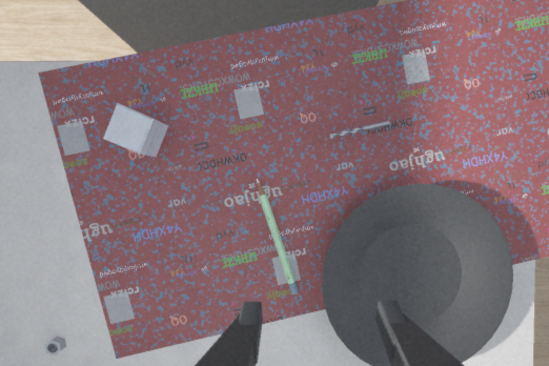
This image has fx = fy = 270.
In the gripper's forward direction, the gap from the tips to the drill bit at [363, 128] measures 17.5 cm.
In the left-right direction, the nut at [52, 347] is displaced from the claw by 23.2 cm to the left.
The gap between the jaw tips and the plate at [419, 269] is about 19.0 cm.
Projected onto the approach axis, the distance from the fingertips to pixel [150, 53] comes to 19.7 cm.
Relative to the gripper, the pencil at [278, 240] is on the left.
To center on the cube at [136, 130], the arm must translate left.
